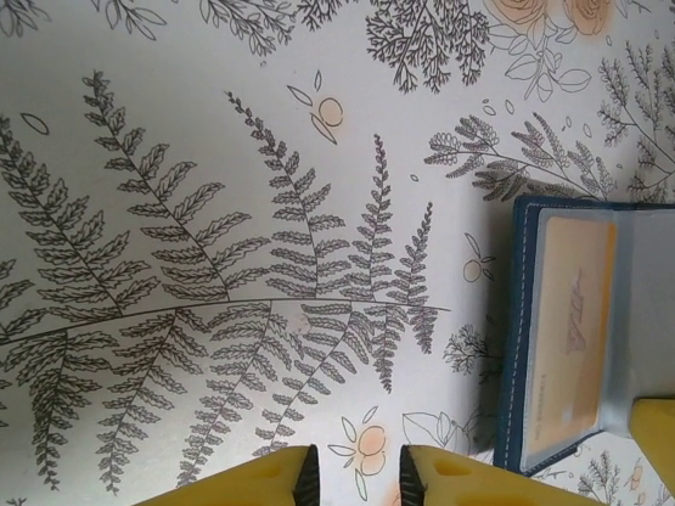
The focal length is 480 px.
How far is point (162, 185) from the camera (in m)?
0.107
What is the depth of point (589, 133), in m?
0.190
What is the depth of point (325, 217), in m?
0.131
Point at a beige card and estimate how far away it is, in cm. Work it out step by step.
Location: (579, 254)
Opposite edges: (561, 440), (581, 219)
Span in the image = sqrt((581 - 561)**2 + (440 - 219)**2) = 222 px
True span ~ 8.7 cm
Distance = focal length * true span / span in the image = 480 * 8.7 / 222 = 18.8 cm
